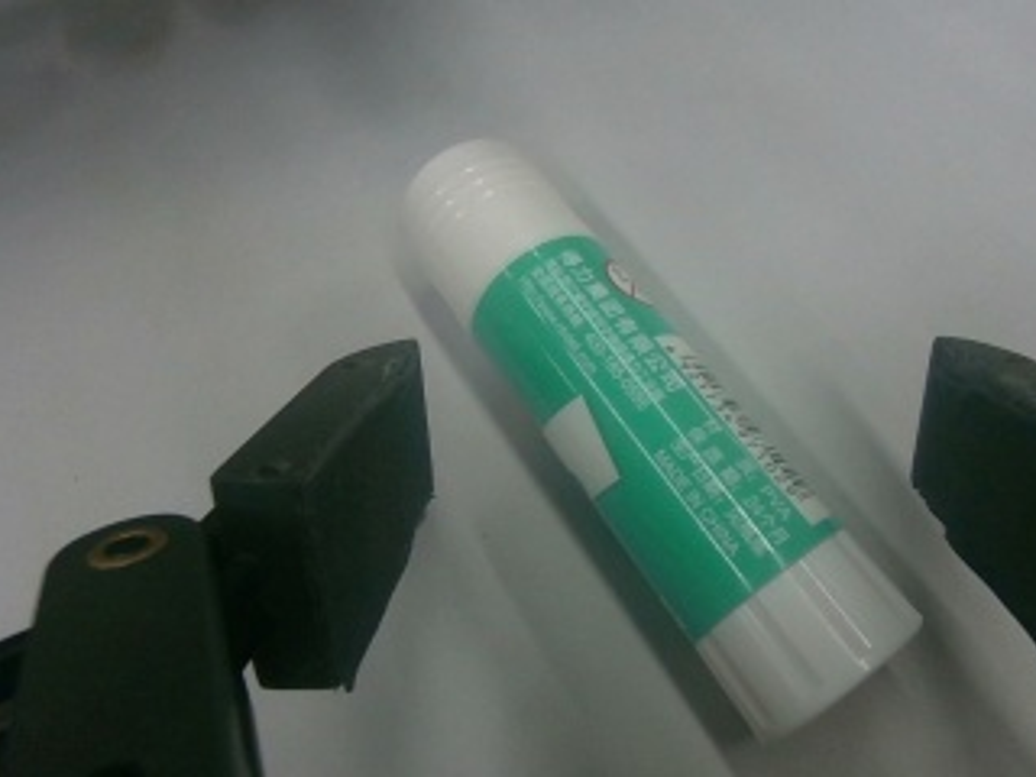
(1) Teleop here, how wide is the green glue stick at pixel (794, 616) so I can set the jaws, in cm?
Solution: 2.3 cm.
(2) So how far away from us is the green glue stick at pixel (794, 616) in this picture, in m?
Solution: 0.079 m.
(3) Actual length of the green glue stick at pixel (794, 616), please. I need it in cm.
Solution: 9.2 cm.
